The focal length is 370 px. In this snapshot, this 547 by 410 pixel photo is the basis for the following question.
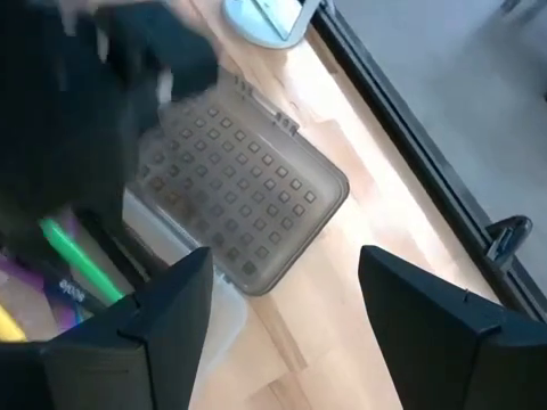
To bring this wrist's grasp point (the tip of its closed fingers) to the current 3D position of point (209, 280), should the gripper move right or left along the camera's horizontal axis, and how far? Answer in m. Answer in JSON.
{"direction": "left", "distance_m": 0.023}

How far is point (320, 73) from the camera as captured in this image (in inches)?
17.01

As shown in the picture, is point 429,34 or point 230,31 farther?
point 429,34

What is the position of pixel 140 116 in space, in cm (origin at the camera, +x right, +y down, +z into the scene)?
(-4.5, -3.0, 12.5)

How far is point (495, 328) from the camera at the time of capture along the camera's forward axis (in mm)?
63

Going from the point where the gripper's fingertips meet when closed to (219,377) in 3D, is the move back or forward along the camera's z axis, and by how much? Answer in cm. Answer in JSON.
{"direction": "forward", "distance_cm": 15.7}

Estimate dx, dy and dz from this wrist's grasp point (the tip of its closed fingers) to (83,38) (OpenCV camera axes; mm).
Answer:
(-65, -70, 2)

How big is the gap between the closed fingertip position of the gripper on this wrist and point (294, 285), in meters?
0.21

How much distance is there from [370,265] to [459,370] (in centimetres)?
3.7

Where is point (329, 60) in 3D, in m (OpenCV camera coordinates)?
(0.067, -0.172, 0.445)

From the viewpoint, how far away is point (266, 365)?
0.920 feet

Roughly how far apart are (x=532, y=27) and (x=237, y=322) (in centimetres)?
331.5

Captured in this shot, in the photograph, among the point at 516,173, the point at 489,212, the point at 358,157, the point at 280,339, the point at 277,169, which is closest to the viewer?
the point at 280,339

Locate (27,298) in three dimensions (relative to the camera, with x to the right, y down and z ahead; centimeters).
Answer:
(-16.6, 6.4, 24.4)

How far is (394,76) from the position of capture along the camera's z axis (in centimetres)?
200.4

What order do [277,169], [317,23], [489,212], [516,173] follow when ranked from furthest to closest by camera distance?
1. [516,173]
2. [489,212]
3. [317,23]
4. [277,169]

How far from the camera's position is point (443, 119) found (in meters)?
1.99

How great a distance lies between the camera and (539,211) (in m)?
1.92

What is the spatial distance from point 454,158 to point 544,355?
204.3 cm

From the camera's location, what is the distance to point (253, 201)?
1.077 feet

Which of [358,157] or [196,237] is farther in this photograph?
[358,157]

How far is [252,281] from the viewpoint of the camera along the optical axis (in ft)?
0.98

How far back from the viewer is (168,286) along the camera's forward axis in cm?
7.7

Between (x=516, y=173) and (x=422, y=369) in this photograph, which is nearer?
(x=422, y=369)

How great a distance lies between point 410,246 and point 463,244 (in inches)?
2.61

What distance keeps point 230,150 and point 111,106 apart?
0.752 feet

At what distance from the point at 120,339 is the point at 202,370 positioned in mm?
232
